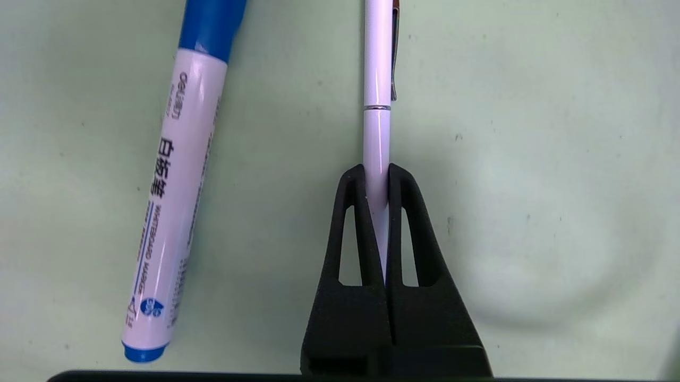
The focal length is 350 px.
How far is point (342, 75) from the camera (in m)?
0.115
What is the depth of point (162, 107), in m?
0.114
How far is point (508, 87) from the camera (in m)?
0.116
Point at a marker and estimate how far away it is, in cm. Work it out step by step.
Location: (213, 16)
Opposite edges: (154, 173), (202, 183)
Apparent size = sqrt((202 - 154)**2 + (183 - 173)**2) = 49 px
True size ~ 1.4 cm
Distance from the camera = focal length * true size / apparent size = 350 * 1.4 / 49 = 10.0 cm
